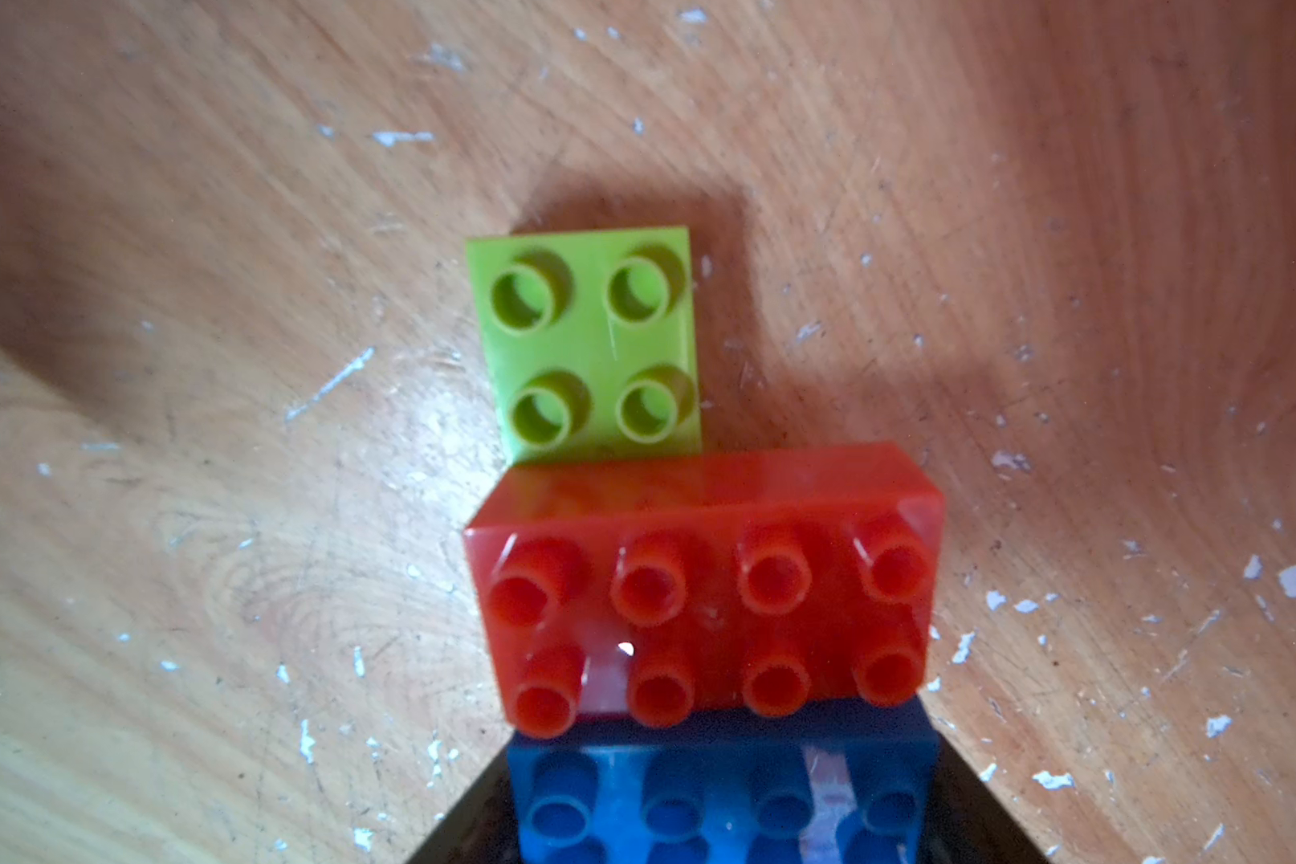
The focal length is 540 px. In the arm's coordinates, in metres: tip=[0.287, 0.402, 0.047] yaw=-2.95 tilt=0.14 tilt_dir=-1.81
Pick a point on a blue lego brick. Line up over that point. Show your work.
Blue lego brick: pixel (831, 762)
Spot straight below the gripper: (730, 763)
Gap right in the picture ~ 0.015 m
Gap up in the picture ~ 0.012 m
Picture right, in the arm's axes = (cos(yaw), sin(yaw)) = (cos(-2.95), sin(-2.95)) = (-0.982, -0.190)
Picture up, in the arm's axes = (-sin(yaw), cos(yaw)) = (0.190, -0.982)
Move = gap right * picture right + gap up * picture up = 0.015 * (-0.982, -0.190) + 0.012 * (0.190, -0.982) = (-0.012, -0.015) m
New position = tip + move = (0.287, 0.402) + (-0.012, -0.015) = (0.275, 0.387) m
Distance to move = sqrt((-0.012)**2 + (-0.015)**2) = 0.019 m
Lined up before moving (within 0.02 m)? 0.019 < 0.02, so yes
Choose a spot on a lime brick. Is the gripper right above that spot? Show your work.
Lime brick: pixel (584, 300)
Spot straight below the gripper: (730, 763)
Gap right in the picture ~ -0.022 m
Gap up in the picture ~ 0.072 m
Picture right, in the arm's axes = (cos(yaw), sin(yaw)) = (cos(-2.95), sin(-2.95)) = (-0.982, -0.190)
Picture up, in the arm's axes = (-sin(yaw), cos(yaw)) = (0.190, -0.982)
Move = gap right * picture right + gap up * picture up = -0.022 * (-0.982, -0.190) + 0.072 * (0.190, -0.982) = (0.035, -0.067) m
New position = tip + move = (0.287, 0.402) + (0.035, -0.067) = (0.322, 0.335) m
Distance to move = sqrt(0.035**2 + (-0.067)**2) = 0.076 m
Lined up (within 0.02 m)? 0.076 >= 0.02, so no
